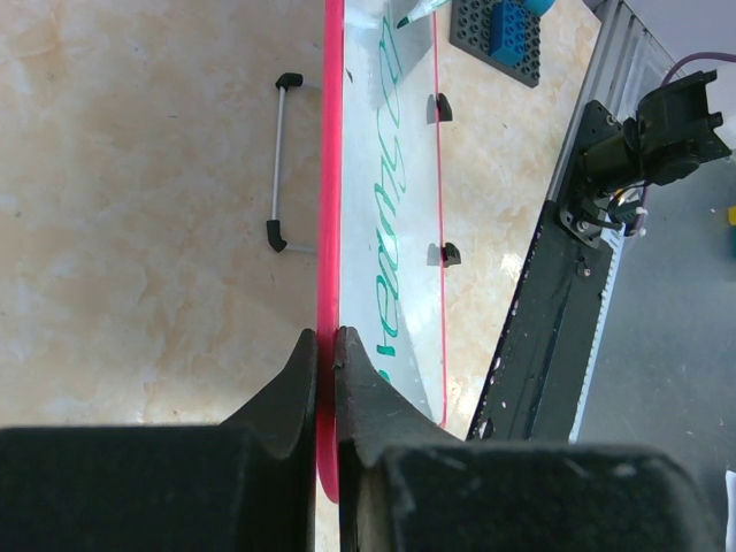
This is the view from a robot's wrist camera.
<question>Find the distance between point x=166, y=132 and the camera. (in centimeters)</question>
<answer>36.2</answer>
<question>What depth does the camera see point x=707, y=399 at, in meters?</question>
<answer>0.673</answer>
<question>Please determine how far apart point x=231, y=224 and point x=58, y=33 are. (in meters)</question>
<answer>0.180</answer>
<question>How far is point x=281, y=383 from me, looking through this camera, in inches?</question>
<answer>3.9</answer>
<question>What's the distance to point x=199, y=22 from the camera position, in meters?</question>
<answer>0.392</answer>
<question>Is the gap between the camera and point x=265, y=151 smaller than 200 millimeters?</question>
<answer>no</answer>
